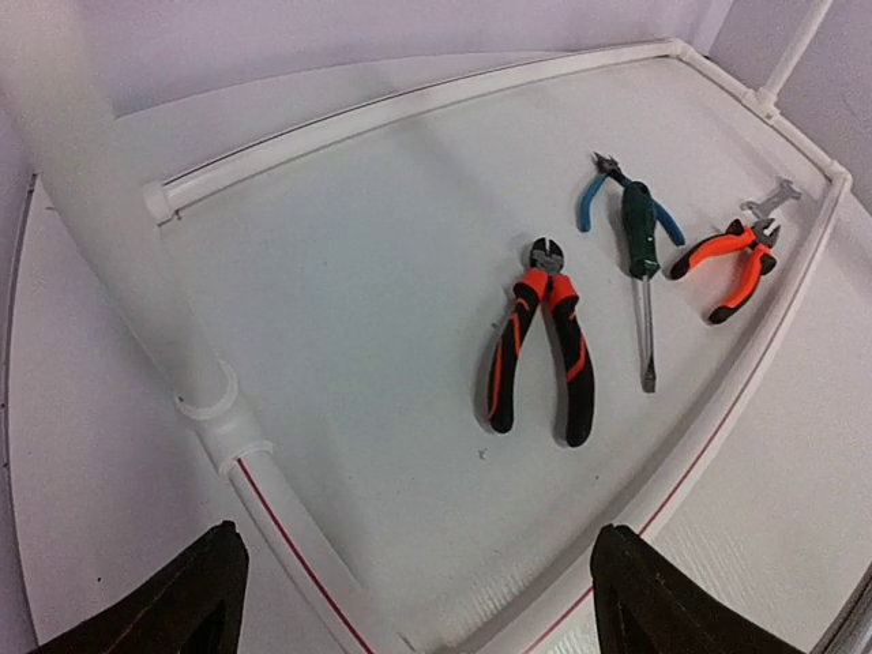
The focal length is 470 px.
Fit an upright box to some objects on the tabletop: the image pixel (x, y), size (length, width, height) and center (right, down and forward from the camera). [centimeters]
- red and black pliers: [544, 279], [15.1, 6.5, 1.9], [6.9, 0.1, 30.2] cm

